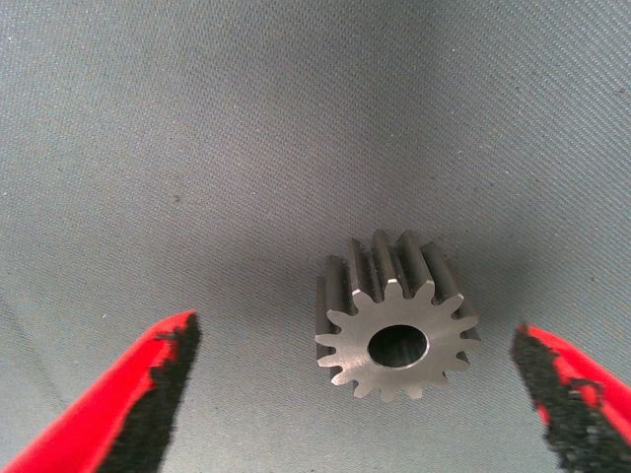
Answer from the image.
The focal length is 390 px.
<question>Hey, which is nearer the camera, point column 100, row 250 or point column 55, row 92?</question>
<answer>point column 55, row 92</answer>
<question>Give me the depth of the smaller gear seen at column 397, row 315. In cm, please. Leave out the unit.</question>
<answer>9.5</answer>
<question>At what distance from the camera does point column 438, row 98 appear in cm? Leave out the unit.</question>
<answer>9.5</answer>
<question>Judging from the image, how far is point column 100, row 250 from the smaller gear seen at column 397, row 315 in cm? Leave out the unit.</question>
<answer>8.8</answer>
<question>For this image, determine the depth of point column 535, row 101. In cm, please. Leave out the unit.</question>
<answer>9.6</answer>
<question>How far from the camera would you say point column 217, row 186 is in cm? Leave out the unit.</question>
<answer>10.5</answer>
<question>What is the true 3D distance from point column 535, row 101 to point column 585, row 116 in cm? Leave out the unit.</question>
<answer>1.4</answer>
<question>Tell me if point column 393, row 245 is beyond 20 cm from the camera. (Y/N)</question>
<answer>N</answer>
